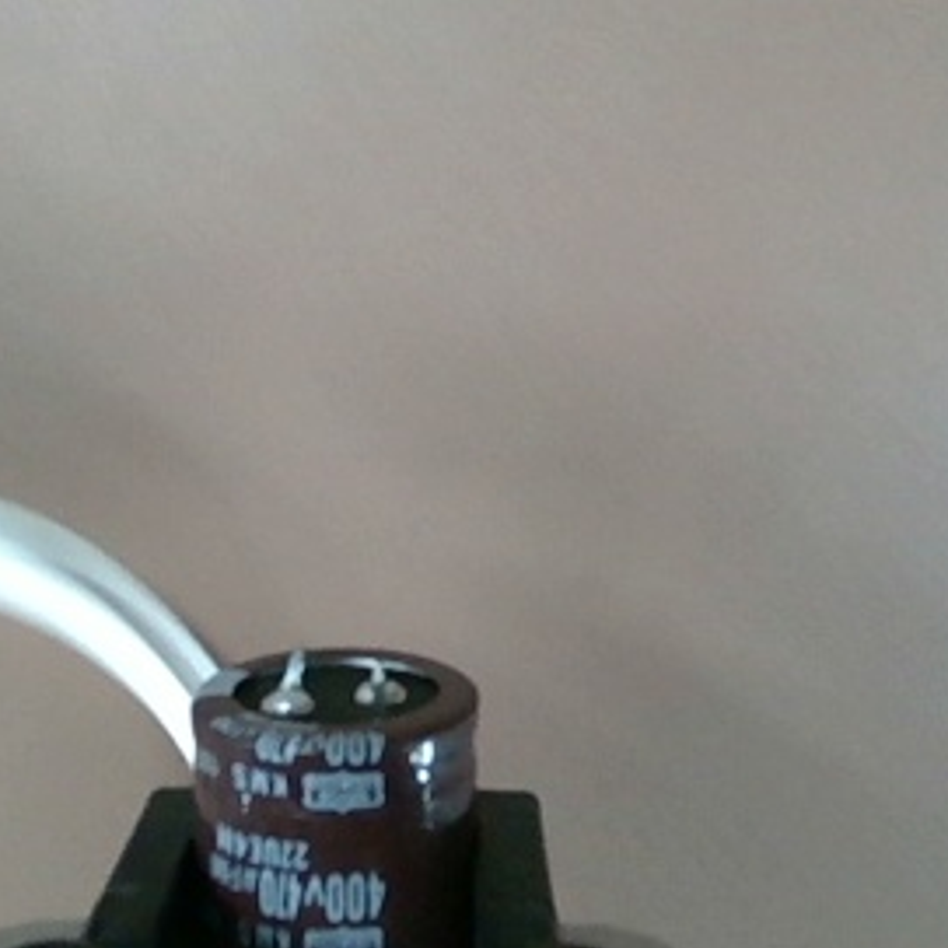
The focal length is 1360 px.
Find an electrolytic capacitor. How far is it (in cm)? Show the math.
Location: (330, 897)
Endpoints: (211, 907), (474, 907)
Apparent size = 474 − 211 = 263 px
Real size ≈ 2.6 cm
Distance from the camera = focal length × real size ÷ apparent size = 1360 × 2.6 ÷ 263 = 13.4 cm
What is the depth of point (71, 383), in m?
0.271
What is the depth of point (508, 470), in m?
0.272
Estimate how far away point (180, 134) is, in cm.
26.2
